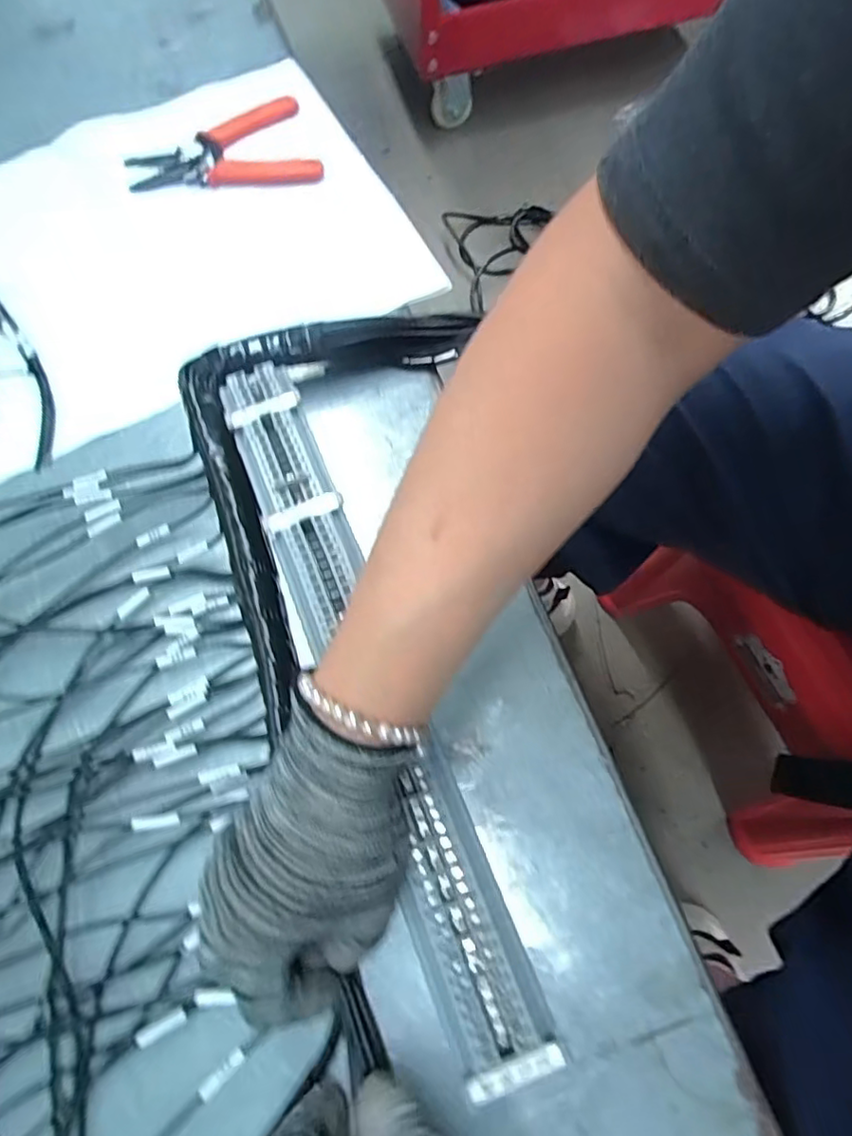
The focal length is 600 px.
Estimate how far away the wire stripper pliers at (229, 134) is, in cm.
48.8
